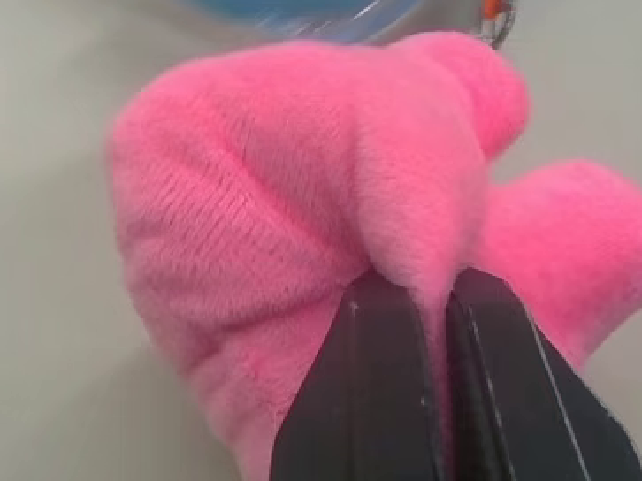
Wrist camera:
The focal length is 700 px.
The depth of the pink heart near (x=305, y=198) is 9 cm.
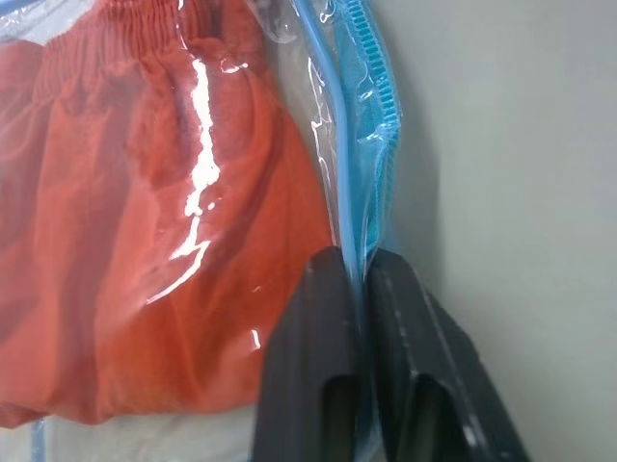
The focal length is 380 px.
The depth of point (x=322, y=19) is 12 cm.
